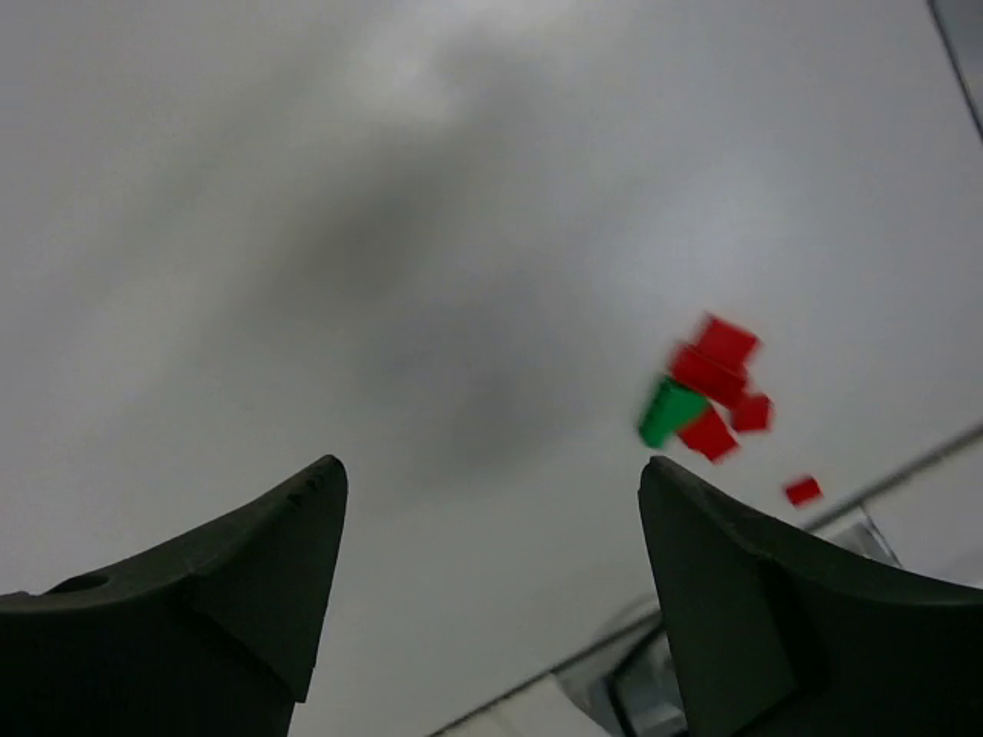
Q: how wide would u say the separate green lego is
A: 1.9cm.
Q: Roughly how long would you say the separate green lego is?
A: 3.1cm.
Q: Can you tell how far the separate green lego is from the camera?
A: 27.6cm.
